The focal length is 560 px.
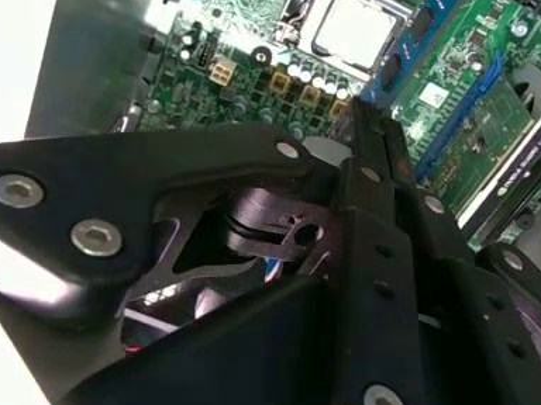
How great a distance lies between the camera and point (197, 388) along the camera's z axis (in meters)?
0.066

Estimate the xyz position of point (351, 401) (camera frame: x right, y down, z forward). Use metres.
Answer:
(0.009, 0.022, 0.063)

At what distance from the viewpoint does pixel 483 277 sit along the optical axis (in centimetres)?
9.7

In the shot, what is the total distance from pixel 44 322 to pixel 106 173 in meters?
0.023

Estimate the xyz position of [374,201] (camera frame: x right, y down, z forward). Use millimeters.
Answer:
(21, 0, 110)

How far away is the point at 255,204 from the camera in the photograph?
0.357 feet

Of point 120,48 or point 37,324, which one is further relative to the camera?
point 120,48

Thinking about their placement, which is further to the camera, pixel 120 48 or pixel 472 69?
pixel 472 69

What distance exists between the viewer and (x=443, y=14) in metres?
0.157

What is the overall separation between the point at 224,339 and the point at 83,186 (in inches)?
1.17

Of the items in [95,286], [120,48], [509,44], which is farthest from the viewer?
[509,44]

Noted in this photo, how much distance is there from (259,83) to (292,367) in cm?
25.3

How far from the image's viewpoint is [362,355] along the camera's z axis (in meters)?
0.070

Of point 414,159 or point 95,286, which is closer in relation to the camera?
point 95,286

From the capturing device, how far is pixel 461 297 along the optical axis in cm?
9.1

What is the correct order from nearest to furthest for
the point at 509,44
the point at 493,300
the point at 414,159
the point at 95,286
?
the point at 95,286 → the point at 493,300 → the point at 509,44 → the point at 414,159

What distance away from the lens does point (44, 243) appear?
71mm

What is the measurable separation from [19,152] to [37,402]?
3.4 centimetres

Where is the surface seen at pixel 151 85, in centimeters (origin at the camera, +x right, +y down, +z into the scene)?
(-6.7, -6.8, 32.4)

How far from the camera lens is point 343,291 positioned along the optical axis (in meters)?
0.080

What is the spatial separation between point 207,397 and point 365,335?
0.021 meters

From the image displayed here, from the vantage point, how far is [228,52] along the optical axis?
30.3cm

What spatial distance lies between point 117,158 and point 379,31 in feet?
0.725
